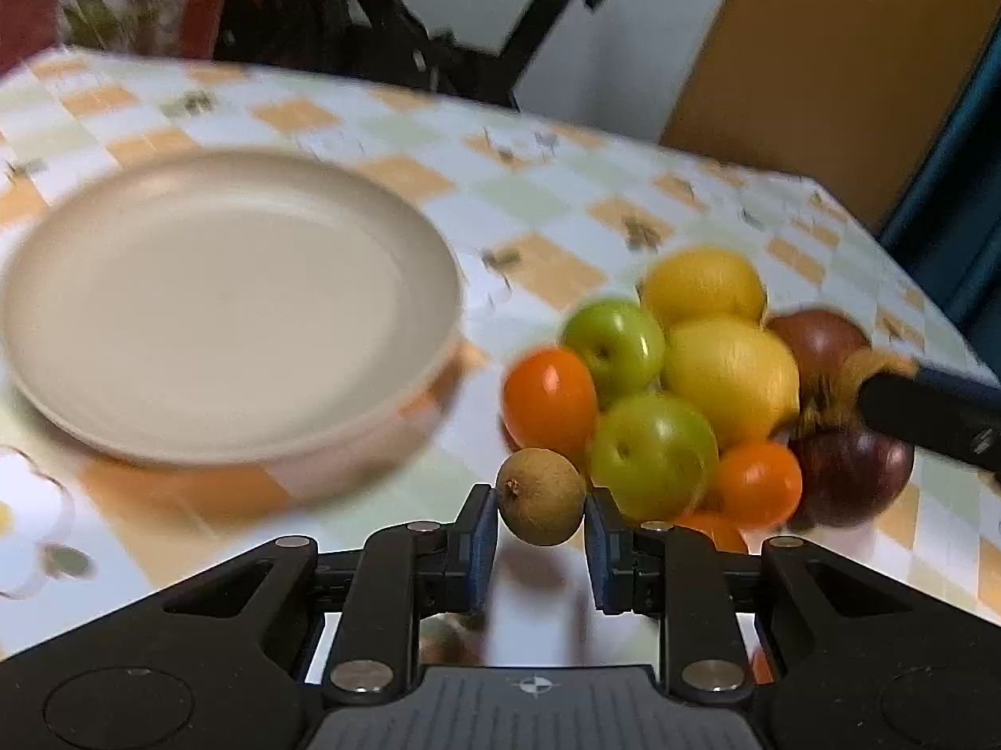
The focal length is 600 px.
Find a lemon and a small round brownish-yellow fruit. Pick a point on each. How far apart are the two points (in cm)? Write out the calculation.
Lemon: pixel (724, 364), depth ≈ 22.8 cm
Small round brownish-yellow fruit: pixel (538, 483), depth ≈ 14.2 cm
Offset in the image plane ≈ 7.7 cm
Depth offset = 22.8 - 14.2 = 8.6 cm
Distance = √(offset in the image plane² + depth offset²) = √(7.7² + 8.6²) = 11.5 cm
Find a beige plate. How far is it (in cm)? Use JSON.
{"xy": [209, 307], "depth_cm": 21.4}
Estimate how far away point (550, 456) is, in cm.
14.7
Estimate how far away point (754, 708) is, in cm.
5.6
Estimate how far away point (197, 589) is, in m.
0.077
